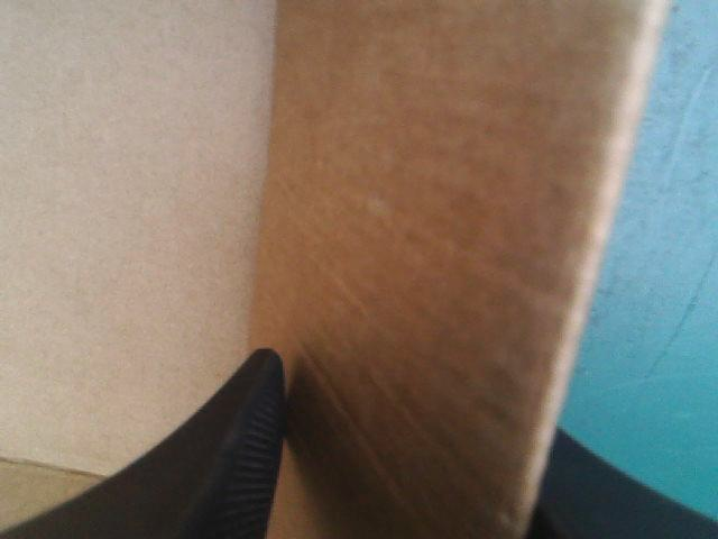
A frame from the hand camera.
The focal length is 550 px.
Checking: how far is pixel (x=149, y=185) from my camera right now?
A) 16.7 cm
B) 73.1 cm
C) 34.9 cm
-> A)
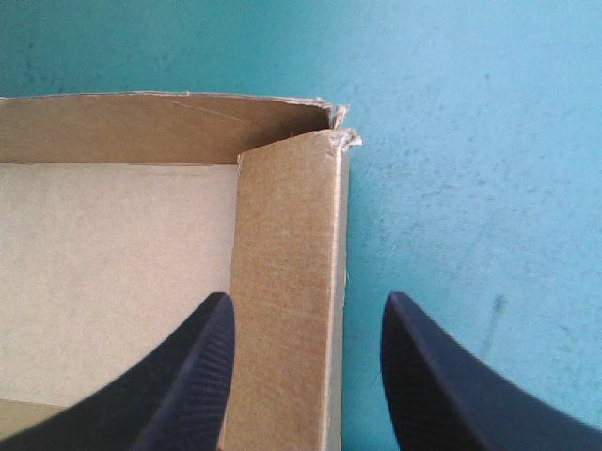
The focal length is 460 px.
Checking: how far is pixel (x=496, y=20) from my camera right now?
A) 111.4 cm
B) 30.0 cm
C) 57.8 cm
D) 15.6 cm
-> B)
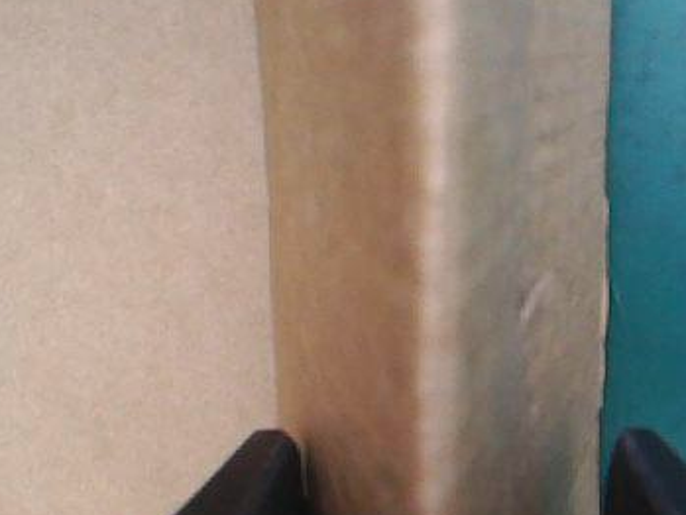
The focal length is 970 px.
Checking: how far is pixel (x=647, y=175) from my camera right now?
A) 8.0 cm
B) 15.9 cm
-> B)
